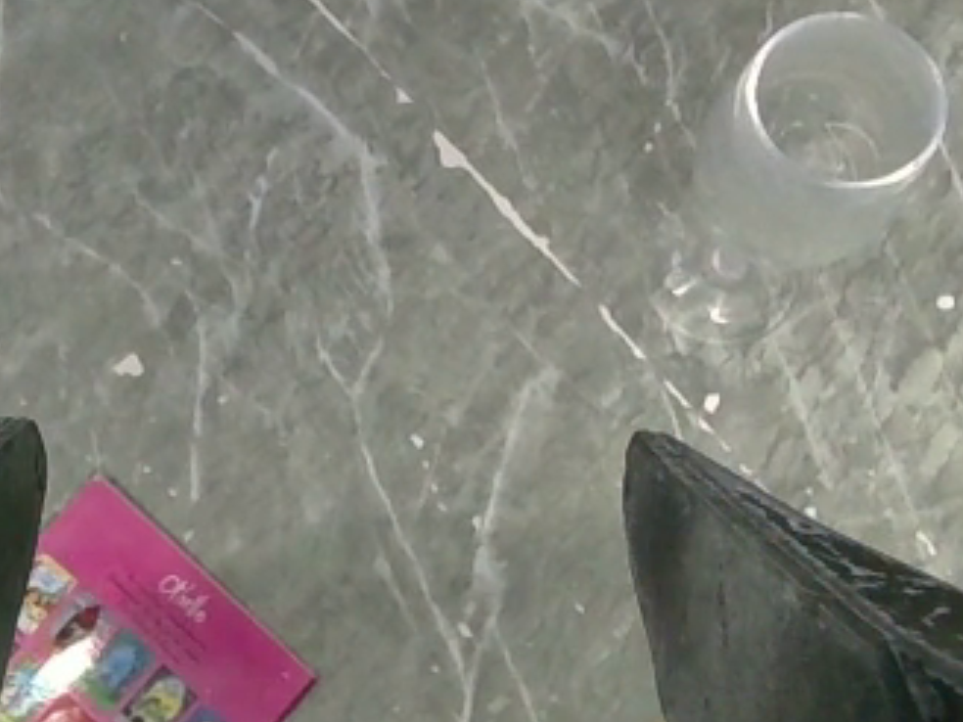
Query: From the camera's perspective, should a hand pushing the pink booklet @ 145,682 sideways toward the gripper start on its right or left side?
Result: left
Query: Should someone behind the camera, looking the same way, grab the pink booklet @ 145,682 with their right or left hand if they want to reach across their body?
Result: right
